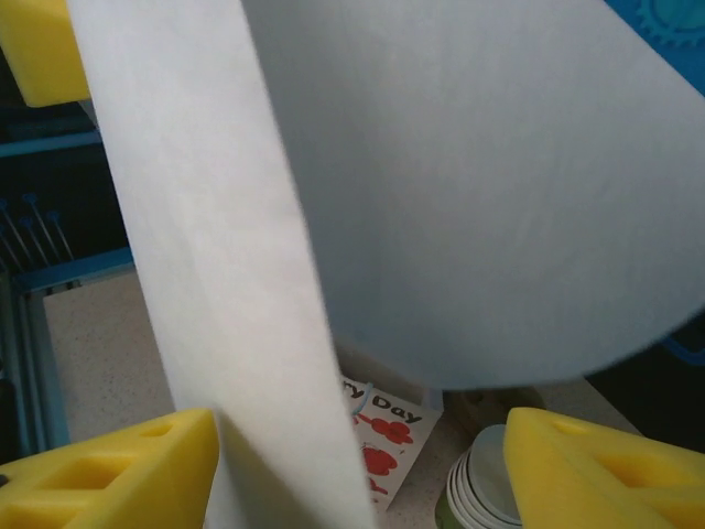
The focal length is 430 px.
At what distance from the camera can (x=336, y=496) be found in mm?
82

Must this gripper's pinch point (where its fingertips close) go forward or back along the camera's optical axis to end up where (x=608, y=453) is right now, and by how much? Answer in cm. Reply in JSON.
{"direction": "back", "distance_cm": 2.4}

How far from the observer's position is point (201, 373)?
0.098 m

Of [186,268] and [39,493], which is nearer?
[39,493]

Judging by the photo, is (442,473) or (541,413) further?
(442,473)

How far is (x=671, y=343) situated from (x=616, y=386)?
120 mm

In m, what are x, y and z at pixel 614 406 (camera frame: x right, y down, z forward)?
(0.409, 0.216, 0.671)

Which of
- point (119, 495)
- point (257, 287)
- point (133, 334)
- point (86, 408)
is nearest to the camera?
point (119, 495)

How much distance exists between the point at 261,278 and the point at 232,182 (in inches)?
0.73

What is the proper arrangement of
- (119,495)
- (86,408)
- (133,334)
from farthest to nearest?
(133,334)
(86,408)
(119,495)

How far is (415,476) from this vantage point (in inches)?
21.85

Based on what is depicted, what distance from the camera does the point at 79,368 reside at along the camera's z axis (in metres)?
0.596

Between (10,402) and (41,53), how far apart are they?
1.910 ft

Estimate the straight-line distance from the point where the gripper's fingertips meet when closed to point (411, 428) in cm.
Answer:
29.1

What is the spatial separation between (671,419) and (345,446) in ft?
2.339

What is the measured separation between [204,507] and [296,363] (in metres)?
0.037

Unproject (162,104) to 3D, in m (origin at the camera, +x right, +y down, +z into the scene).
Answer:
(-0.038, -0.033, 0.085)

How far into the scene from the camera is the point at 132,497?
0.060 m

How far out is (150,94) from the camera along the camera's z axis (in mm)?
86

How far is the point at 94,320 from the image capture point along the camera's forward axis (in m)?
0.653

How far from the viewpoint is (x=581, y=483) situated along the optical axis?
2.50 inches

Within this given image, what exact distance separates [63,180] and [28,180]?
0.043 meters

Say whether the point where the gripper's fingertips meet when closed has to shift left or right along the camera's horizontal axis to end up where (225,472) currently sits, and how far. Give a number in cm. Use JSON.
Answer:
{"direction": "left", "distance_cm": 3.2}

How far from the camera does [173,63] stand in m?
0.081

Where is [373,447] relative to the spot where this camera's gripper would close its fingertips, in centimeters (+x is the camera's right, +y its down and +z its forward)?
(1.8, 13.8, 32.1)

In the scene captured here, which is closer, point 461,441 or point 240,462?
point 240,462

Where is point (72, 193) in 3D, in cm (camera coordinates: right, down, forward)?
(-44.2, -11.8, 67.0)
